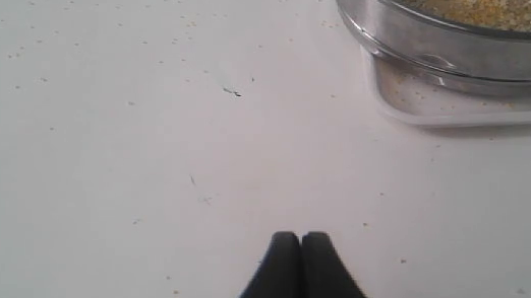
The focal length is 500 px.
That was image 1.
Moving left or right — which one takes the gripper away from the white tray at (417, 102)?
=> left
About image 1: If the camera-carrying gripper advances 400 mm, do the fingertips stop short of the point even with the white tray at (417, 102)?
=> no
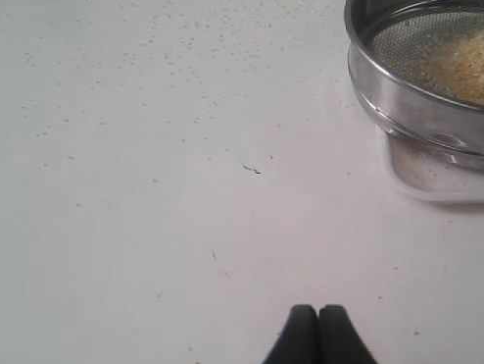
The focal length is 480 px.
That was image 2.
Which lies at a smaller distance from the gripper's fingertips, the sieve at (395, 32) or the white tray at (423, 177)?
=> the white tray
